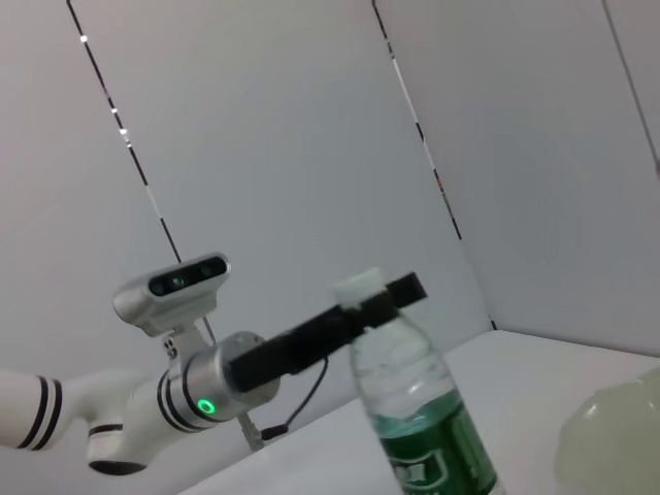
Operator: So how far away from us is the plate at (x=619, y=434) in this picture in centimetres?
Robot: 50.1 centimetres
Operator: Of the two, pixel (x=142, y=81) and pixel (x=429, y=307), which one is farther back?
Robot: Pixel (x=429, y=307)
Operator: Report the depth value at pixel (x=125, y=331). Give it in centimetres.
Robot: 82.7 centimetres
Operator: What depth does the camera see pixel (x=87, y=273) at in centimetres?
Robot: 81.0 centimetres
